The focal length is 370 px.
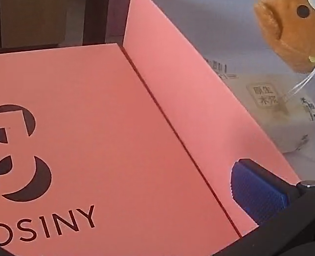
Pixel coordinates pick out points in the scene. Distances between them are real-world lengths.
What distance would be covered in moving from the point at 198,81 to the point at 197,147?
2.35 inches

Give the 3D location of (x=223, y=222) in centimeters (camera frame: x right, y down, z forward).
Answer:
(5.5, 7.9, 29.3)

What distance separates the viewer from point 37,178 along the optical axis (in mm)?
286

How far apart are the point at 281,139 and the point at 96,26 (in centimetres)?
26.5

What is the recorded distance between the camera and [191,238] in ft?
0.91

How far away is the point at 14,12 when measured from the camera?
0.89 m

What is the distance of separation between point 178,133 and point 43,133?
0.13m

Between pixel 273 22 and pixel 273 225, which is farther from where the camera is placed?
pixel 273 22

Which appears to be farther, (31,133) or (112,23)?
(112,23)

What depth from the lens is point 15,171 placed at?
285mm

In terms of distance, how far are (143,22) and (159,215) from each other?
0.21 m

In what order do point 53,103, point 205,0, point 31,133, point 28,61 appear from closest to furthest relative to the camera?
point 31,133, point 53,103, point 28,61, point 205,0

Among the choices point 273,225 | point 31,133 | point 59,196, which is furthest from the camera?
point 31,133

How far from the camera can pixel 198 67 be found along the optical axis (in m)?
0.31

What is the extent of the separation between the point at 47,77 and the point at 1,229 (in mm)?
183

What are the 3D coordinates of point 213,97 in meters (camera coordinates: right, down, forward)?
(0.046, -0.024, 0.297)

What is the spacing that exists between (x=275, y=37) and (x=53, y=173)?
239 millimetres

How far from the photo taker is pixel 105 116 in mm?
353

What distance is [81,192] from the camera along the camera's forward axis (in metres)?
0.29

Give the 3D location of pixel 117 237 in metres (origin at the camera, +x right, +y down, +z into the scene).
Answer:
(-0.028, 0.082, 0.266)

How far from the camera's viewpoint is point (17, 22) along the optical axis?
0.92 m

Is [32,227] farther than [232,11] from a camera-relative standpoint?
No

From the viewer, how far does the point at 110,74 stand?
0.40 meters
